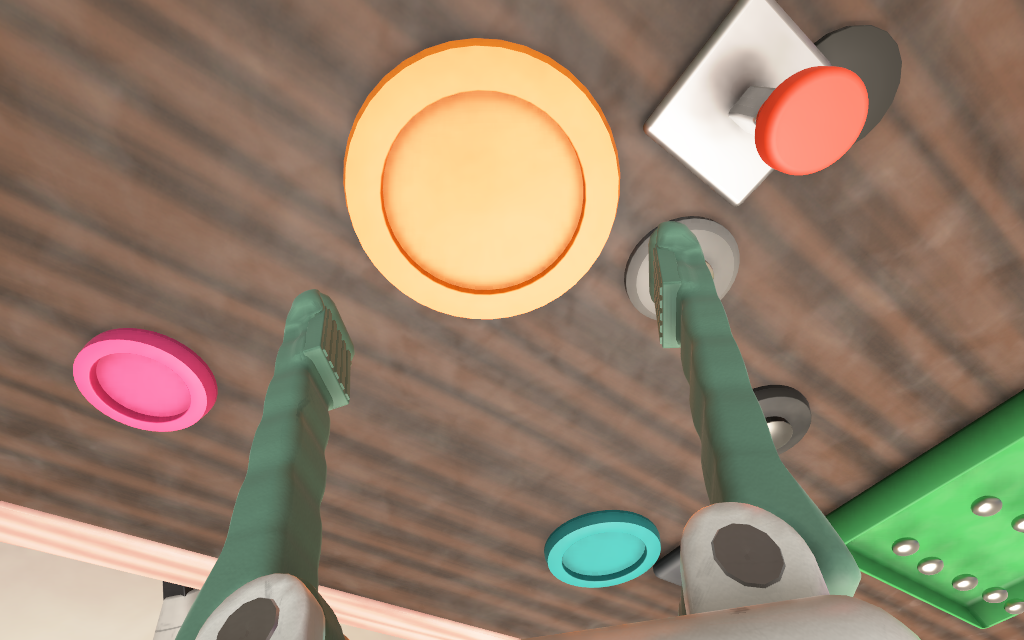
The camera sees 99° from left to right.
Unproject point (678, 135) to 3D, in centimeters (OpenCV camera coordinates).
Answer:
(10.2, -11.3, 27.1)

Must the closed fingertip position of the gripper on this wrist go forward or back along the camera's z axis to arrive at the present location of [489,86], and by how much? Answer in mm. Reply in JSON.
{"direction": "forward", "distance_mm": 72}

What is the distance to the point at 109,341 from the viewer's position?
32.0cm

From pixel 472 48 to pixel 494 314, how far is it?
6.58 inches

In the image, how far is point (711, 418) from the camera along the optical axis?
0.300ft

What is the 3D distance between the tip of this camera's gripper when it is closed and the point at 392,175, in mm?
145

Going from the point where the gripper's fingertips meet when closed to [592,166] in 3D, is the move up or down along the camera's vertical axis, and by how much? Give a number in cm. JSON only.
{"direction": "up", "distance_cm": 8.4}

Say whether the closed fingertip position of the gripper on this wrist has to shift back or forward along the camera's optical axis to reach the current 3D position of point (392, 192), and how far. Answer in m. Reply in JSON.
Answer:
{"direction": "forward", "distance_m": 0.106}

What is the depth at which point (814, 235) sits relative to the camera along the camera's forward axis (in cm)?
32.2

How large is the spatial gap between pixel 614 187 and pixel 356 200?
0.535ft

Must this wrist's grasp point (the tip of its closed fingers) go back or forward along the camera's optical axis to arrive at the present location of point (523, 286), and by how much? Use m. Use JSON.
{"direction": "forward", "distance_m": 0.139}

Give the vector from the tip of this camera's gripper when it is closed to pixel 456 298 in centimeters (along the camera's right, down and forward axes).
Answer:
(-3.2, -0.4, 14.0)

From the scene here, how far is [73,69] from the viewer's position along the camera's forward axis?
0.802 feet

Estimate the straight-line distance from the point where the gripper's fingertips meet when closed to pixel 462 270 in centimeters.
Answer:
14.2

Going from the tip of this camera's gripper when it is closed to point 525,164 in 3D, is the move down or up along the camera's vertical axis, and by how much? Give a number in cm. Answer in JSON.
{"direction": "up", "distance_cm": 8.6}

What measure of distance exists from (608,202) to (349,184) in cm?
16.3

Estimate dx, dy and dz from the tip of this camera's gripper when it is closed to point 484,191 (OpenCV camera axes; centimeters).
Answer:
(-1.0, -7.2, 10.9)

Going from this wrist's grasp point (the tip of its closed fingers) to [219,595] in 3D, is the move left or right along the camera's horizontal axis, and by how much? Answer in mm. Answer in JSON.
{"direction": "left", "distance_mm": 43}

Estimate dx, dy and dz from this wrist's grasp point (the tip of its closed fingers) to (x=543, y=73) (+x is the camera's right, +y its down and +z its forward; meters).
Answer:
(0.025, -0.126, 0.070)

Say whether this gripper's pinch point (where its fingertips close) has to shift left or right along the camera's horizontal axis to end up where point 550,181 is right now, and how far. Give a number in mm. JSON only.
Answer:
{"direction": "right", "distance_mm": 32}
